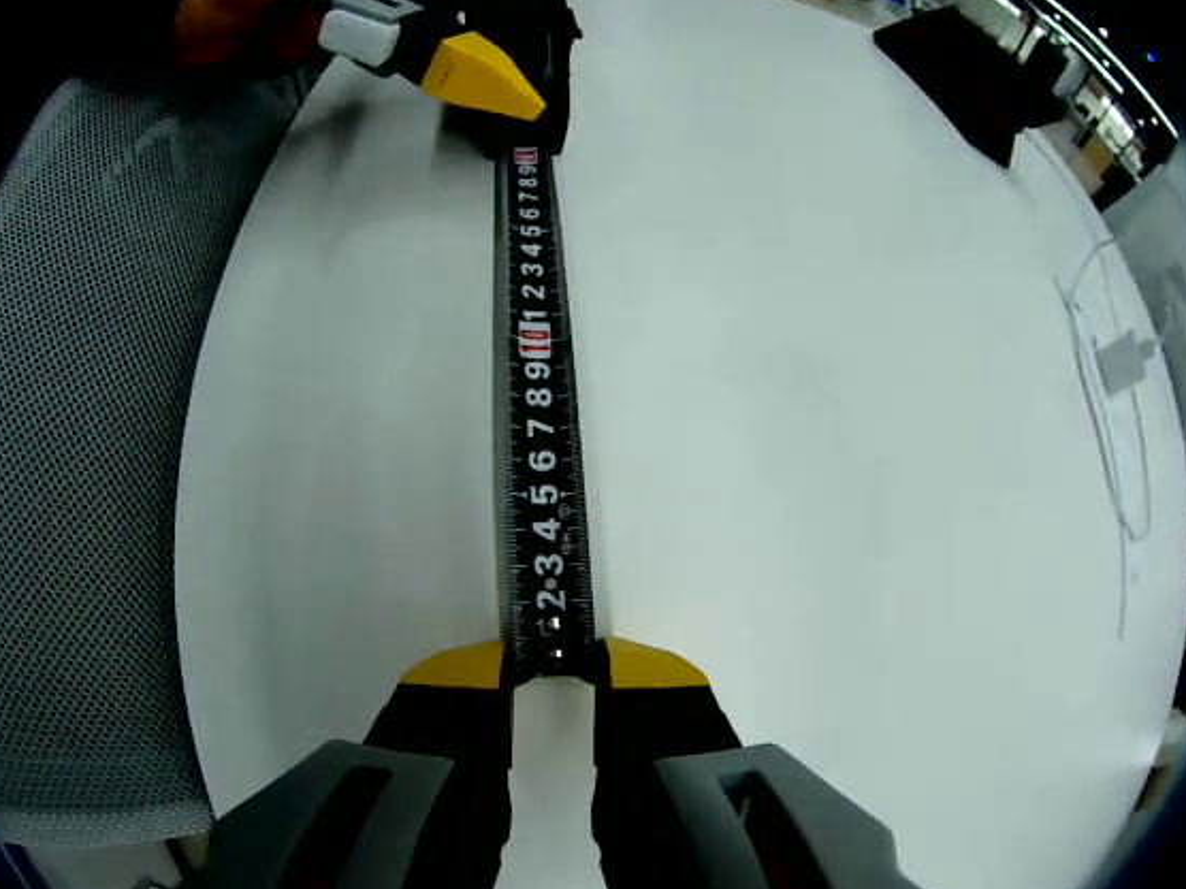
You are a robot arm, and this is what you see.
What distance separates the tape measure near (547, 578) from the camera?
11.1 cm
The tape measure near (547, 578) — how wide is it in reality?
2.1 cm
